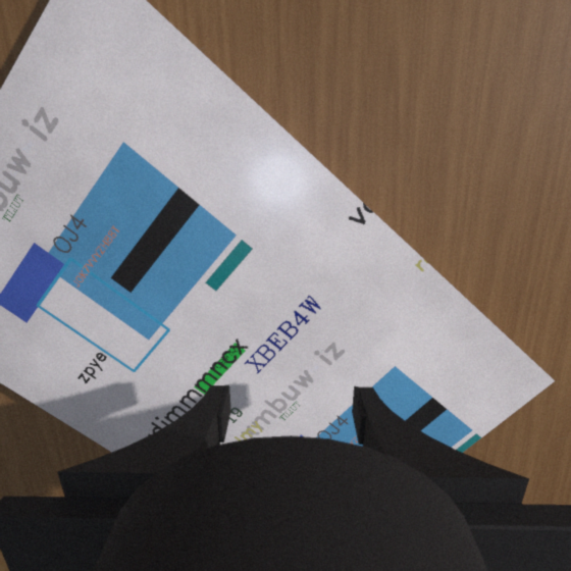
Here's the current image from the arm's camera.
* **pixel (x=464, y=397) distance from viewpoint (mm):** 170
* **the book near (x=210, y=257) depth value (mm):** 150
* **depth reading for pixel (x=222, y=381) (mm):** 169
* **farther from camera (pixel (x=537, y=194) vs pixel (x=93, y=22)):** pixel (x=537, y=194)
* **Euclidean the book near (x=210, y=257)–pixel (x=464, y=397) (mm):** 124
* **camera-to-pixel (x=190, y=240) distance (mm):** 148
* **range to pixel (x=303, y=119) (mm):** 142
